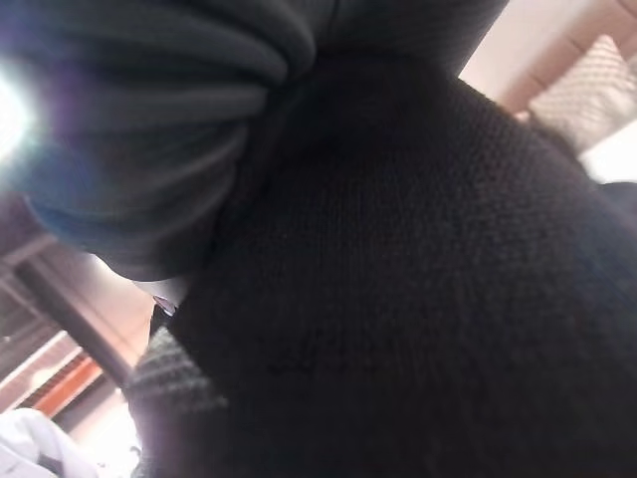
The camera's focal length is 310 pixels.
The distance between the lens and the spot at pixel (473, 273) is 5 cm.
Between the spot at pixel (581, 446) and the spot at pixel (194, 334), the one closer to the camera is the spot at pixel (581, 446).
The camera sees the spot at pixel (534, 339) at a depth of 5 cm.
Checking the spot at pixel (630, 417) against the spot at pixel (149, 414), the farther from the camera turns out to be the spot at pixel (149, 414).
